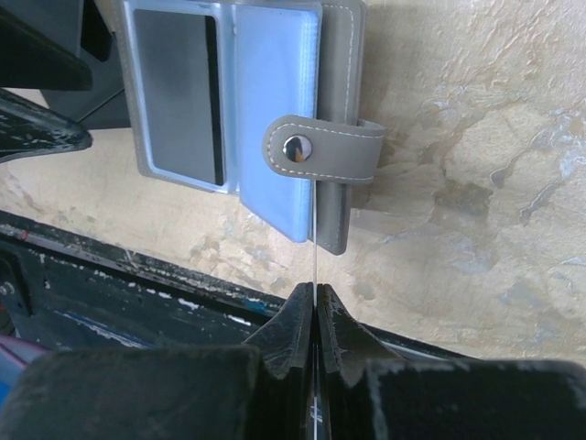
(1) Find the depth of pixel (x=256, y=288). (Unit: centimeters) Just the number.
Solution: 26.5
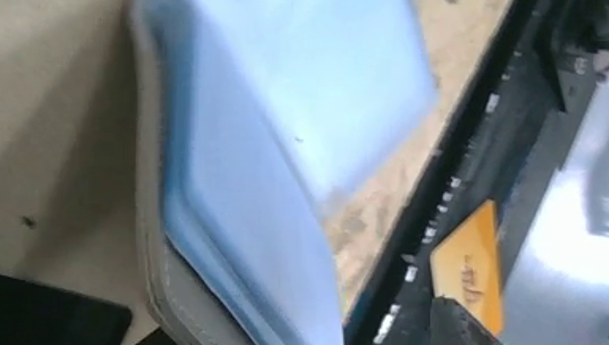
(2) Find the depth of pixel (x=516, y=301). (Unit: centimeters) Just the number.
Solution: 40.8
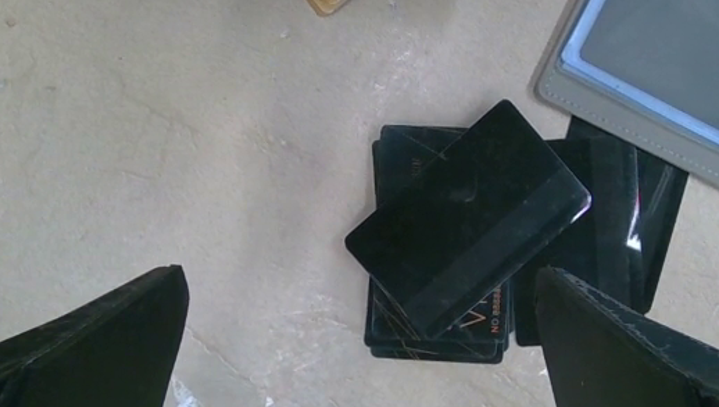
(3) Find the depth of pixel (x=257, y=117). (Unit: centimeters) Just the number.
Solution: 24.6
